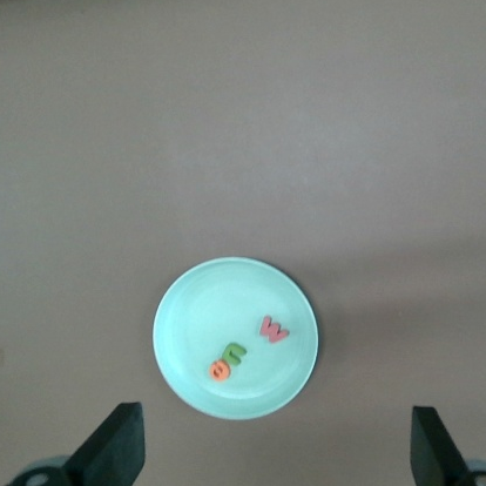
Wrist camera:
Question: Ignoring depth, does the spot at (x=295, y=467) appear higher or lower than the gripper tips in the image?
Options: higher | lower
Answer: lower

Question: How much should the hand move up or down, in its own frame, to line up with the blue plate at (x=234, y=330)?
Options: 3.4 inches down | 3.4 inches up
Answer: 3.4 inches down

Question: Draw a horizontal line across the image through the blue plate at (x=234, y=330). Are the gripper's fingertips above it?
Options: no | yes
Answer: no

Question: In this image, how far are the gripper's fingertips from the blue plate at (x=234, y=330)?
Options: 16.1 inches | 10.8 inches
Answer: 16.1 inches

